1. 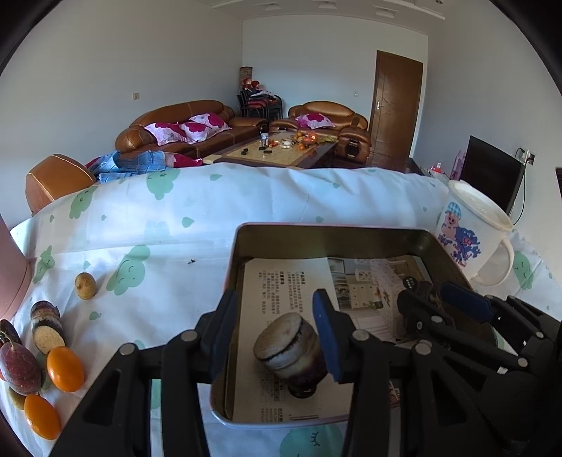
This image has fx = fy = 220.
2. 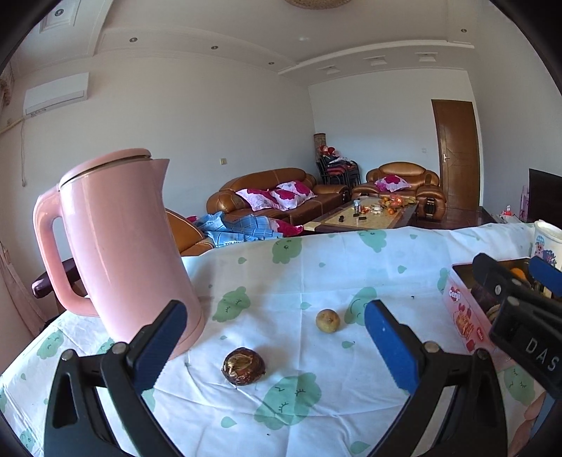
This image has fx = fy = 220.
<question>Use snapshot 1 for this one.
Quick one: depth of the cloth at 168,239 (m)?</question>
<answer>0.22 m.</answer>
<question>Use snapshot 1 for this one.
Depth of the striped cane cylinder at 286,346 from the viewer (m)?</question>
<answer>0.11 m.</answer>
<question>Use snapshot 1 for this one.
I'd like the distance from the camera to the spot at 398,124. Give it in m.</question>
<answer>3.14 m.</answer>
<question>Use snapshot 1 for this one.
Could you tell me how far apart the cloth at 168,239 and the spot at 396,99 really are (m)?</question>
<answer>4.40 m.</answer>
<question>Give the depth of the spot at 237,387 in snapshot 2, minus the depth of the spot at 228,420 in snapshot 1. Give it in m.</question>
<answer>0.10 m.</answer>
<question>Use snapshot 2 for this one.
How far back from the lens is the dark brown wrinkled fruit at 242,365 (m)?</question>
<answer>0.17 m.</answer>
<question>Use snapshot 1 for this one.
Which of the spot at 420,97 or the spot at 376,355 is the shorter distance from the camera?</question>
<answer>The spot at 376,355.</answer>
